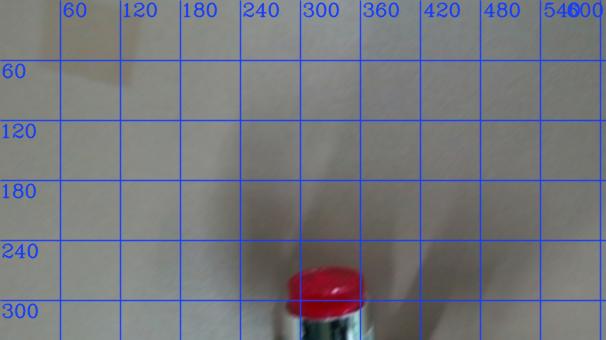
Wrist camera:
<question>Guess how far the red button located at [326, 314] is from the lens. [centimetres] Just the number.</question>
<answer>13.1</answer>
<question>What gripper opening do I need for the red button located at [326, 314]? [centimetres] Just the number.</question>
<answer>2.3</answer>
